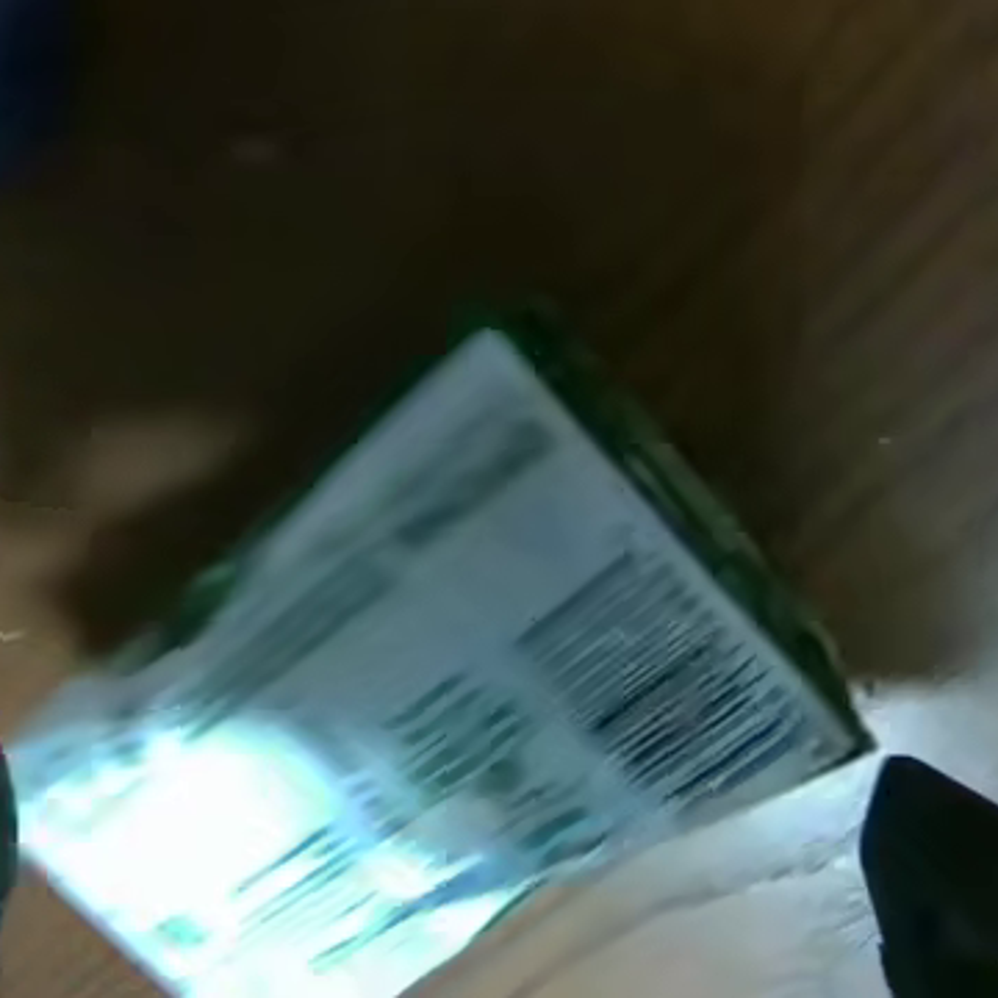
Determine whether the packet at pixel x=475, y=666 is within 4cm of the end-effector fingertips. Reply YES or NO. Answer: YES
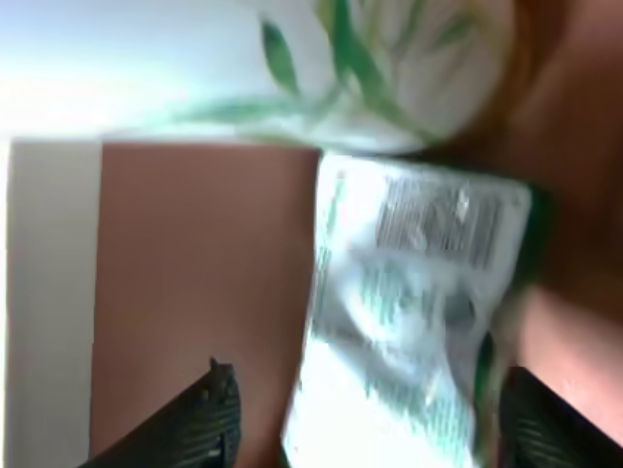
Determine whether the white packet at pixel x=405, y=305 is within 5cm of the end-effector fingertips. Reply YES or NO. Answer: YES
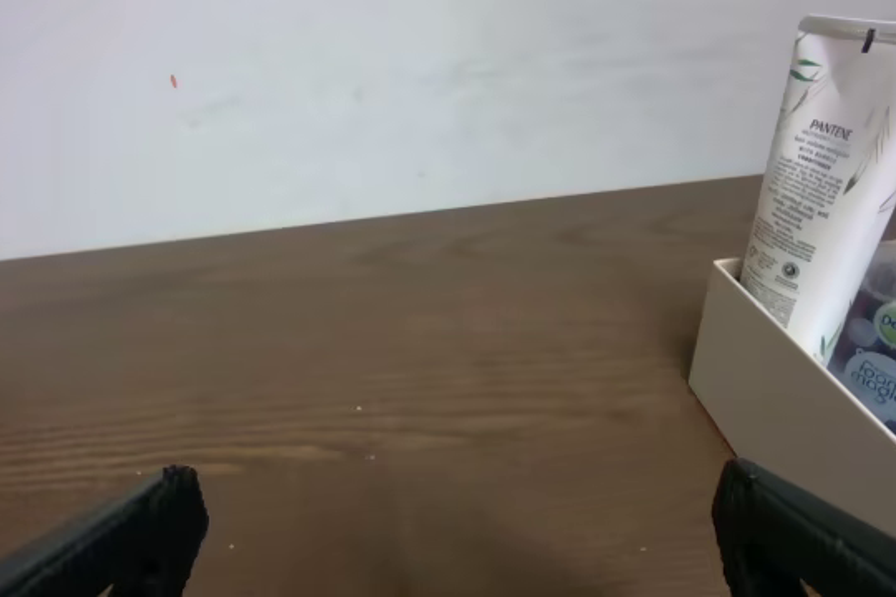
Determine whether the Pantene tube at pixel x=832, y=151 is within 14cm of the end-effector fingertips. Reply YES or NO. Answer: NO
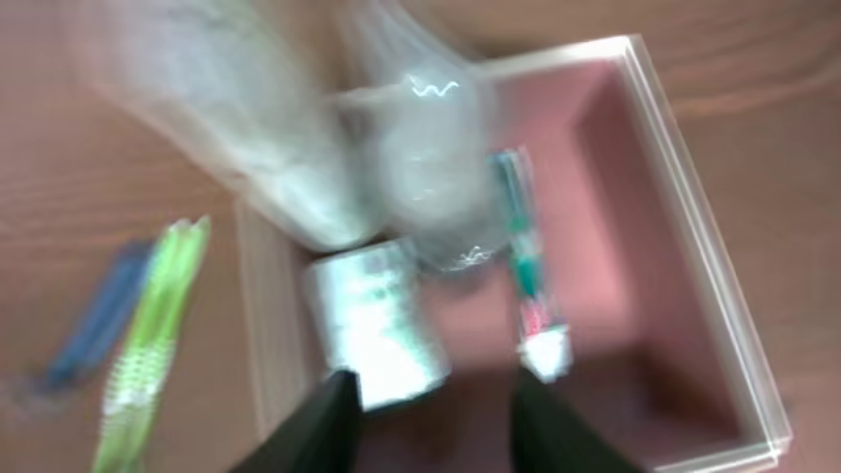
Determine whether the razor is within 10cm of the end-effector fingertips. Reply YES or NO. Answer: NO
